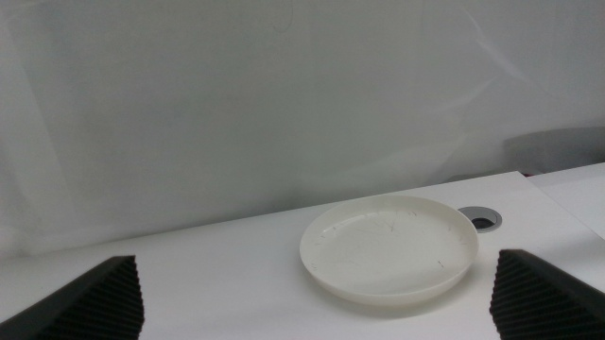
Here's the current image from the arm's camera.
the white bowl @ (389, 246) sideways correction: Right 8.8 cm
the white bowl offset from the jaw tips along pointing direction: 30.5 cm
